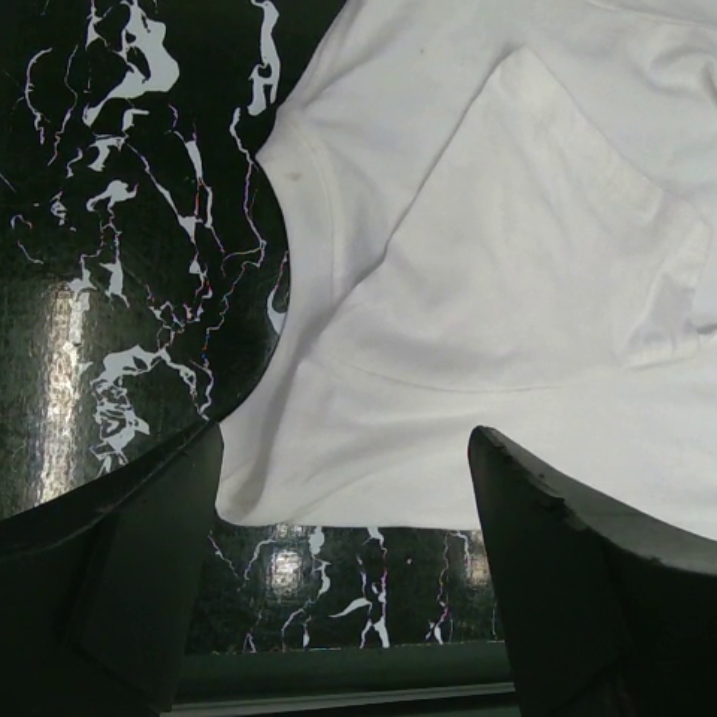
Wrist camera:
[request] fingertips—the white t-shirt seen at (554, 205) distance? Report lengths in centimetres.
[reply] around 22.9 centimetres
